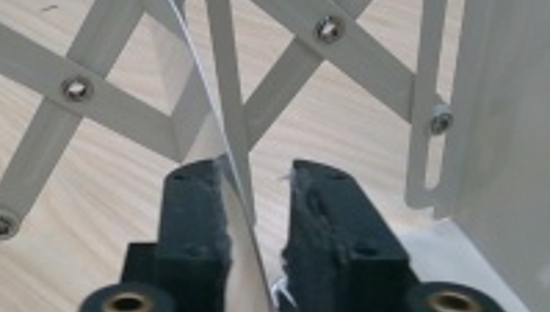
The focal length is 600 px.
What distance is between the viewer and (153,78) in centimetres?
36.3

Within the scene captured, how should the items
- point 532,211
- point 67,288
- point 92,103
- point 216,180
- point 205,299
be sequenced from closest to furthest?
point 205,299 → point 216,180 → point 92,103 → point 532,211 → point 67,288

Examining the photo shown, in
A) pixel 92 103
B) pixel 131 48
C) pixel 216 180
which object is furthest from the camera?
pixel 131 48

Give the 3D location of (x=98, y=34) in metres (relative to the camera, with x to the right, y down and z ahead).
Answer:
(-0.050, -0.034, 0.166)

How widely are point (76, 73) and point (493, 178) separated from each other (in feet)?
0.493

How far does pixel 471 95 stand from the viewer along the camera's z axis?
217 millimetres

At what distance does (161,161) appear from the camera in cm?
30.4

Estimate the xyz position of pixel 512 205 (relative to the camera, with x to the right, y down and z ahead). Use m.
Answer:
(0.082, 0.018, 0.221)

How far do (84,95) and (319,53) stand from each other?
0.233 ft

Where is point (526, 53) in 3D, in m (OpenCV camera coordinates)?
(0.075, -0.031, 0.192)

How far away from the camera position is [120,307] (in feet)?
0.228

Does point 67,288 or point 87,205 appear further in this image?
point 87,205

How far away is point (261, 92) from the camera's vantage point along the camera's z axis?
7.63 inches

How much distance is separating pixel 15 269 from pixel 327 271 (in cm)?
21.4

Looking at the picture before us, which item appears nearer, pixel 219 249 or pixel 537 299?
pixel 219 249

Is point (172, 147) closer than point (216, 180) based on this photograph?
No

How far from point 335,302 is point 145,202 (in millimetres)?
214

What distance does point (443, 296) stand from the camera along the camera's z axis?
0.247 feet

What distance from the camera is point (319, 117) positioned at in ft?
1.061

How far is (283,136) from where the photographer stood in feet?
1.029

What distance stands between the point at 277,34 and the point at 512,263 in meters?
0.216

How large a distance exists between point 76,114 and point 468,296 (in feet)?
0.434

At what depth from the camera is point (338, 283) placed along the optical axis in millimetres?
78
